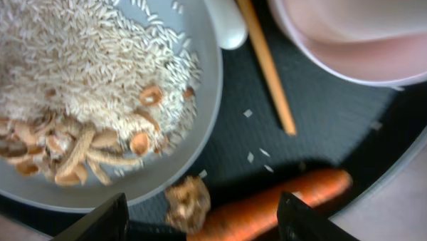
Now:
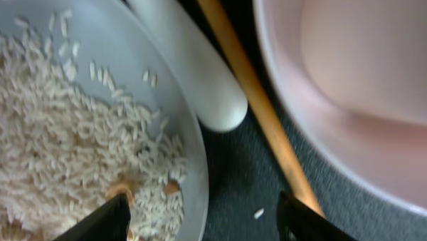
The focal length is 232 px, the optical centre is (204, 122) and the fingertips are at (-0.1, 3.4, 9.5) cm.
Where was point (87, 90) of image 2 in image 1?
[127, 15]
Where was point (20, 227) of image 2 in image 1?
[76, 119]
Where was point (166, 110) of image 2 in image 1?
[188, 33]
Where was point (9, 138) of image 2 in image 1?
[69, 47]
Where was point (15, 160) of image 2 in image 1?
[73, 64]
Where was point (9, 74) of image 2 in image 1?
out of view
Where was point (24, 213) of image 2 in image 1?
[79, 107]
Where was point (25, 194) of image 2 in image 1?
[81, 92]
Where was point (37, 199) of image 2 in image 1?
[90, 96]
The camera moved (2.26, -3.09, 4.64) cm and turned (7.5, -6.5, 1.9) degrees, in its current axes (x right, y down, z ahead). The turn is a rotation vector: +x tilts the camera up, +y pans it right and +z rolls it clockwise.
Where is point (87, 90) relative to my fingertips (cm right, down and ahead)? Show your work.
In image 1: (127, 15)
Lens distortion: small
With the camera's turn undone = (127, 15) rotated by (-7.5, 6.5, -1.9) degrees = (155, 54)
Shift in x = 155 - 87 = 68 px
Pixels from centre = 155 - 204 = -49 px
Depth = (focal length * move right - pixels from centre * move ahead) / shift = (232 * 2.26 - (-49) * 4.64) / 68 = (524.32 - (-227.36)) / 68 = 751.68 / 68 = 11.1 cm
Right of the camera = (x - centre x) * depth / focal length = (87 - 204) * 11.1 / 232 = -5.6 cm
Down from the camera = (y - centre y) * depth / focal length = (90 - 122) * 11.1 / 232 = -1.5 cm
Offset = (right, down, depth) - fingertips = (-5.6, -1.5, 11.1) - (-0.1, 3.4, 9.5) = (-5.5, -4.9, 1.6) cm
Would the fingertips close on that exact spot? no
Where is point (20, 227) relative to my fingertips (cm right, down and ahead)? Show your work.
In image 1: (76, 119)
Lens distortion: small
With the camera's turn undone = (76, 119) rotated by (-7.5, 6.5, -1.9) degrees = (108, 153)
Shift in x = 108 - 20 = 88 px
Pixels from centre = 108 - 204 = -96 px
Depth = (focal length * move right - pixels from centre * move ahead) / shift = (232 * 2.26 - (-96) * 4.64) / 88 = (524.32 - (-445.44)) / 88 = 969.76 / 88 = 11.0 cm
Right of the camera = (x - centre x) * depth / focal length = (20 - 204) * 11.0 / 232 = -8.7 cm
Down from the camera = (y - centre y) * depth / focal length = (227 - 122) * 11.0 / 232 = 5.0 cm
Offset = (right, down, depth) - fingertips = (-8.7, 5.0, 11.0) - (-0.1, 3.4, 9.5) = (-8.6, 1.6, 1.5) cm
Would the fingertips close on that exact spot? no
